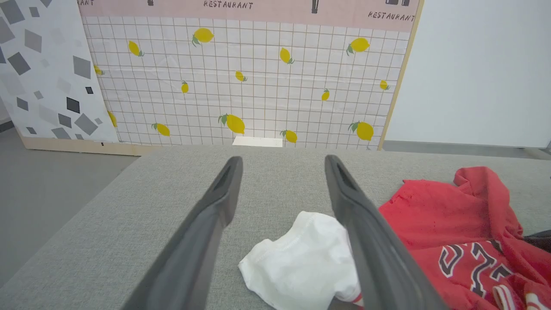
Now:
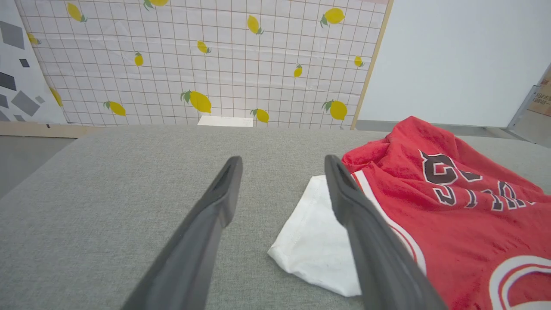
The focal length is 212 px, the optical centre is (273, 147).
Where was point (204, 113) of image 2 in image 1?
[238, 134]
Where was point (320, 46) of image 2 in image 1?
[346, 72]
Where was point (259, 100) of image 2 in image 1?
[289, 122]
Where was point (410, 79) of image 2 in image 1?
[438, 99]
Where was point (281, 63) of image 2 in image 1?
[309, 88]
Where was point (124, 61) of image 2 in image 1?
[172, 89]
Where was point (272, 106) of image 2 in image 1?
[301, 127]
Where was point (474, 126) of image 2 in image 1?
[509, 147]
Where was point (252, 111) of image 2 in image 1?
[281, 132]
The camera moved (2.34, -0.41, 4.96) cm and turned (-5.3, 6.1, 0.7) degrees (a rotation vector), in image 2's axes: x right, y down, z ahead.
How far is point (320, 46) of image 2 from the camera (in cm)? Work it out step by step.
Match in image 1: (346, 72)
Lens distortion: small
With the camera's turn undone = (346, 72) rotated by (5.3, -6.1, -0.7) degrees = (323, 51)
Shift in y = 51 - 46 = 5 px, too small to triangulate
Estimated depth: about 72.4 cm
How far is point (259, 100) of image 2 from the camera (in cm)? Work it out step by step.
Match in image 1: (289, 122)
Lens distortion: small
With the camera's turn undone = (289, 122) rotated by (5.3, -6.1, -0.7) degrees = (266, 102)
Shift in x = 266 - 259 = 7 px, too small to triangulate
Estimated depth: about 82.0 cm
